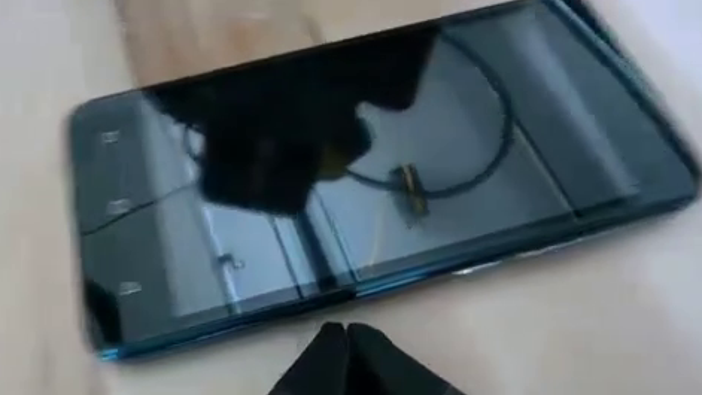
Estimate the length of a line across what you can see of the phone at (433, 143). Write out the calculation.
True size ≈ 14.9 cm
Edges: (79, 239), (648, 86)
Size in the image = √((648 - 79)² + (239 - 86)²) = 589 px
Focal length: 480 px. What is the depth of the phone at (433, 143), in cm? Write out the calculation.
Depth = focal length × true size / size in the image = 480 × 14.9 / 589 = 12.1 cm
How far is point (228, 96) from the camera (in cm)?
12.9
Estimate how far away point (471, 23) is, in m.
0.135
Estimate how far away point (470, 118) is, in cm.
12.3
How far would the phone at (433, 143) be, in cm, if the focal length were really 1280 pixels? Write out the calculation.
Depth = focal length × true size / size in the image = 1280 × 14.9 / 589 = 32.4 cm
